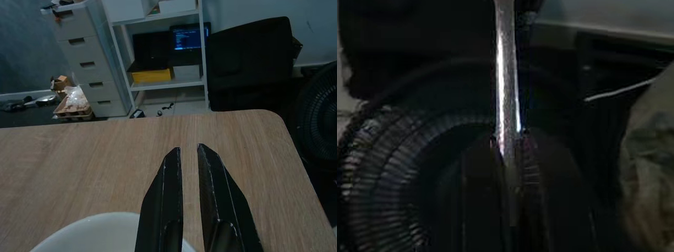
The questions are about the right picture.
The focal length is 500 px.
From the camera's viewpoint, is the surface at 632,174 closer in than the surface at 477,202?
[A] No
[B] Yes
A
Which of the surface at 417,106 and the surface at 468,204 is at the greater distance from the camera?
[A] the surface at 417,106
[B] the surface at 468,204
A
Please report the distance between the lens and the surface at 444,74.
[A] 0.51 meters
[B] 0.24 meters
A
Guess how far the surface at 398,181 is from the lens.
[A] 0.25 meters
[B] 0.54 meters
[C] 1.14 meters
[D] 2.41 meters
B
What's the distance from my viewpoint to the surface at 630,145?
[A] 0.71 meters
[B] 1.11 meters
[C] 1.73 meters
A
